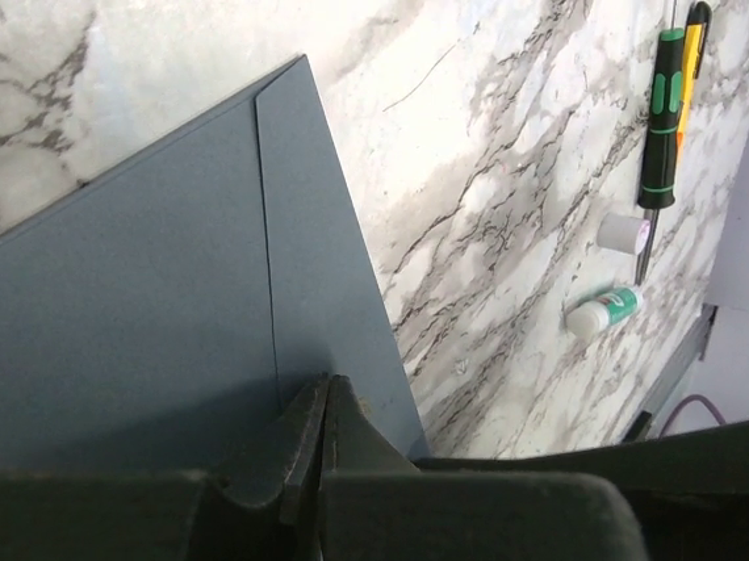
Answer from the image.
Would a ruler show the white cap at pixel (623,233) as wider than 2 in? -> No
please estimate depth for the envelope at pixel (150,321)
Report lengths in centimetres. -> About 10.7 cm from the camera.
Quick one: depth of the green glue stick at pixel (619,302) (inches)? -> The camera is 12.0 in from the green glue stick at pixel (619,302).
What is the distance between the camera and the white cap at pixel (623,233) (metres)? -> Around 0.280 m.
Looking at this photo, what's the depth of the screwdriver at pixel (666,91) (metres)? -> 0.275 m or so.
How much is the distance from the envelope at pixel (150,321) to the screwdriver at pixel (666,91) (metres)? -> That's roughly 0.298 m.
